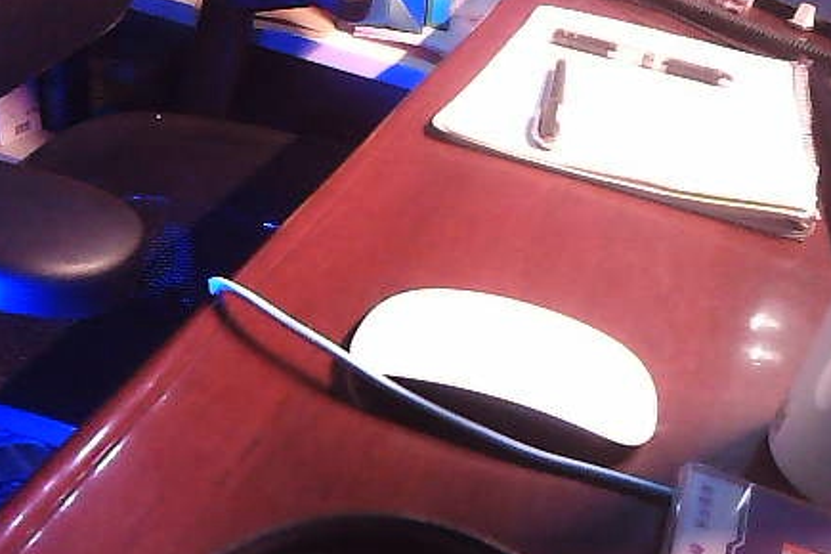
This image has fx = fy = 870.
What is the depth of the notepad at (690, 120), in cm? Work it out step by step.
Real size: about 22.0 cm
Opposite edges: (490, 63), (815, 157)
Apparent size = sqrt((815 - 490)^2 + (157 - 63)^2) = 338 px
Depth = focal length * real size / apparent size = 870 * 22.0 / 338 = 56.6 cm
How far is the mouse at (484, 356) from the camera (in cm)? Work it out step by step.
Real size: about 11.5 cm
Opposite edges: (362, 320), (656, 408)
Apparent size = sqrt((656 - 362)^2 + (408 - 320)^2) = 307 px
Depth = focal length * real size / apparent size = 870 * 11.5 / 307 = 32.6 cm
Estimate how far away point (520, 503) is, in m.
0.279
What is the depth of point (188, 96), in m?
1.031
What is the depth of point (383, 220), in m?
0.411
